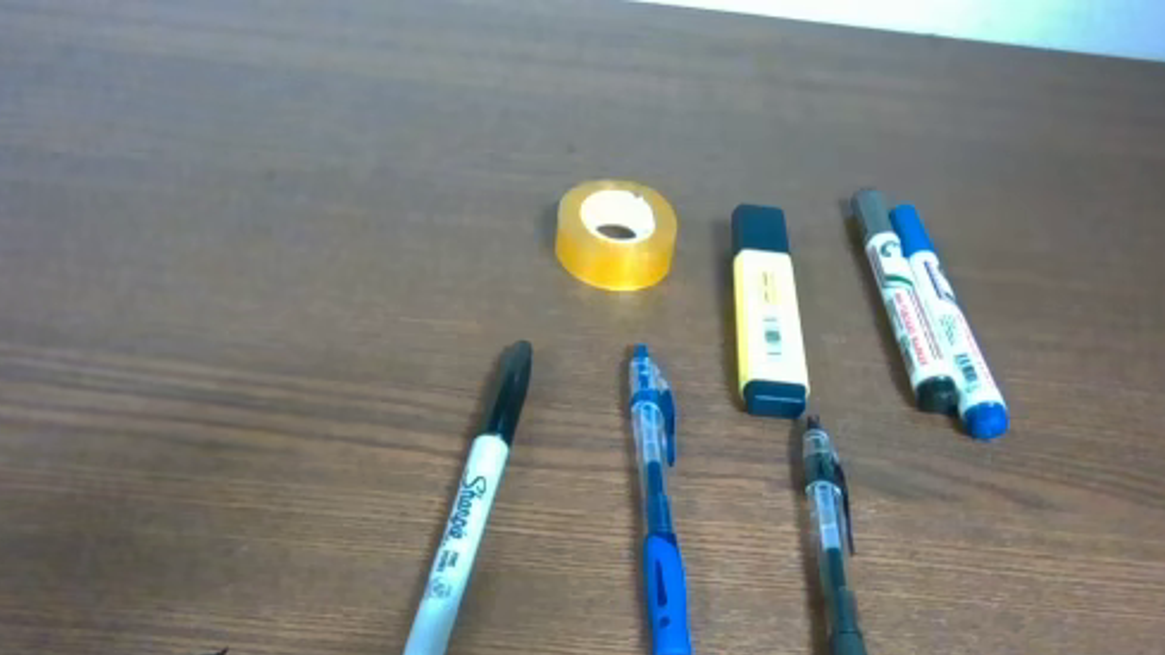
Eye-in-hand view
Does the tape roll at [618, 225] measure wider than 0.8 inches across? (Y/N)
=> Y
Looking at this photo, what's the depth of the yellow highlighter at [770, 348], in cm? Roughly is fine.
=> around 30 centimetres
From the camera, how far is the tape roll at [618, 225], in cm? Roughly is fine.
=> around 35 centimetres
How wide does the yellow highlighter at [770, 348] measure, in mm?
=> around 24 millimetres
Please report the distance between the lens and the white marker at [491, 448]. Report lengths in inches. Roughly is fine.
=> around 10 inches
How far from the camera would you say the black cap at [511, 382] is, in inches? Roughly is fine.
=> around 11 inches
